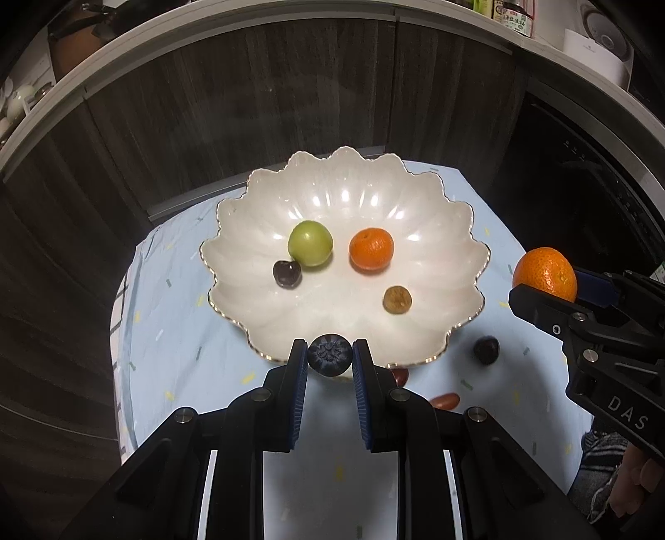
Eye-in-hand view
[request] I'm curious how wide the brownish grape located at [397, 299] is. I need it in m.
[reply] 0.029 m
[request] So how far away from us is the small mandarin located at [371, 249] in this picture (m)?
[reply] 0.254 m
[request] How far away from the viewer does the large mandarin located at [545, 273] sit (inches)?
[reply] 4.0 in
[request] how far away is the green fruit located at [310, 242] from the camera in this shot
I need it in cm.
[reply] 25.4 cm
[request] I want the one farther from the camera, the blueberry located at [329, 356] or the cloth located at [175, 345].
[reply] the cloth
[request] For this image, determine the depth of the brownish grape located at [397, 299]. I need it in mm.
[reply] 239 mm
